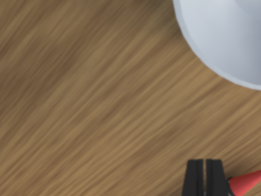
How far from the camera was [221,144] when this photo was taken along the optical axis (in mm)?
242

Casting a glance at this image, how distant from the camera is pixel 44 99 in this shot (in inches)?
9.34

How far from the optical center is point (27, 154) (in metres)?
0.28

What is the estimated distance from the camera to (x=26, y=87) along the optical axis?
0.23 metres

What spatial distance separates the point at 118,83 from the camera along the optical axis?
219 millimetres

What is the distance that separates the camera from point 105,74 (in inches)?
8.51

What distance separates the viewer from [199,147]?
24.6cm

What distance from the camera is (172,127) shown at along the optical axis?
0.779ft

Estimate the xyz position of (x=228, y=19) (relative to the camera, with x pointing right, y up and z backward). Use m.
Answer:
(0.054, 0.043, -0.168)
